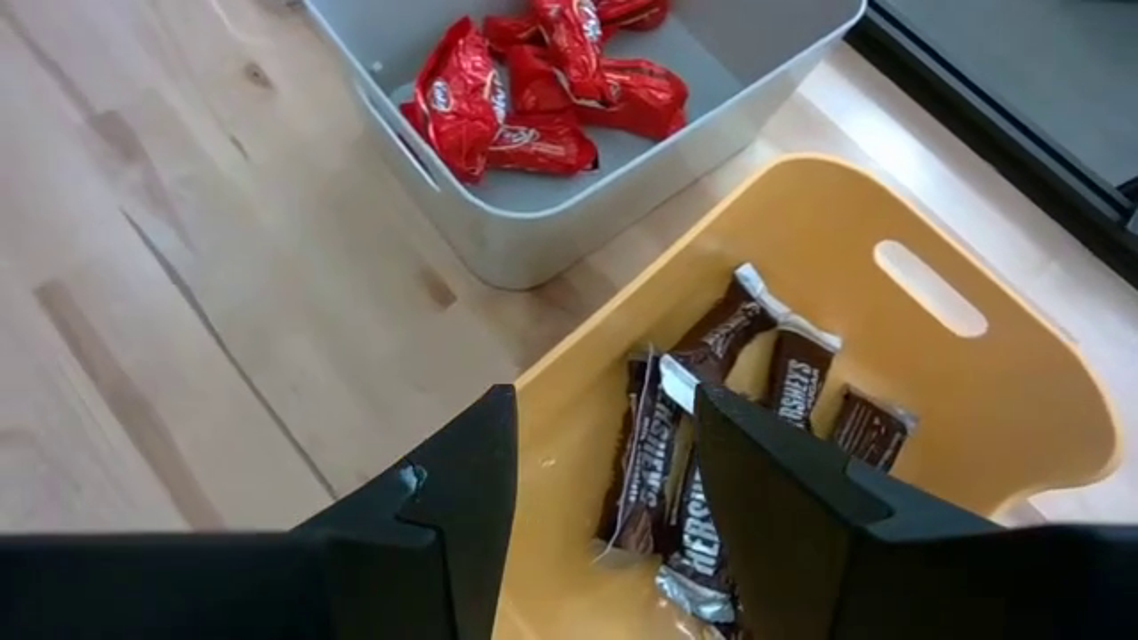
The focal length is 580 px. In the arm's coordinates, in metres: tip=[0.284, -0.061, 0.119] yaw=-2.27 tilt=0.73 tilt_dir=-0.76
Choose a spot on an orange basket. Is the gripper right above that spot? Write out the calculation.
Orange basket: pixel (925, 356)
Where the gripper would land: (572, 478)
Offset right in the picture ≈ 0.136 m
Offset up in the picture ≈ 0.045 m
Picture right, in the arm's axes = (cos(yaw), sin(yaw)) = (cos(-2.27), sin(-2.27)) = (-0.644, -0.765)
Picture up, in the arm's axes = (-sin(yaw), cos(yaw)) = (0.765, -0.644)
Move = offset right · picture right + offset up · picture up = 0.136 · (-0.644, -0.765) + 0.045 · (0.765, -0.644) = (-0.053, -0.133) m
Target = tip + move = (0.284, -0.061) + (-0.053, -0.133) = (0.231, -0.194) m
Length of the move = √((-0.053)² + (-0.133)²) = 0.143 m
Lined up (within 0.02 m)? 0.143 ≥ 0.02, so no
